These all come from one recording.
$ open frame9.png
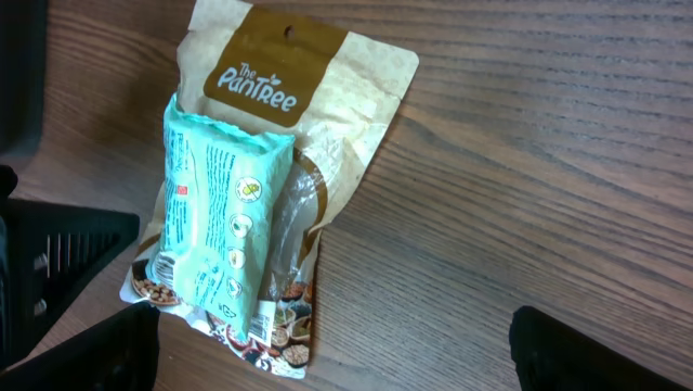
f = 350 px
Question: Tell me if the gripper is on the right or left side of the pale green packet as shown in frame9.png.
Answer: Right.

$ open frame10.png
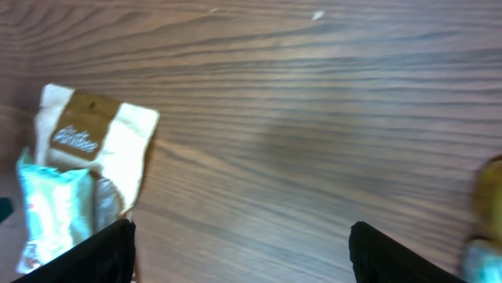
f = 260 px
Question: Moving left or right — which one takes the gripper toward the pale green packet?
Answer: Left.

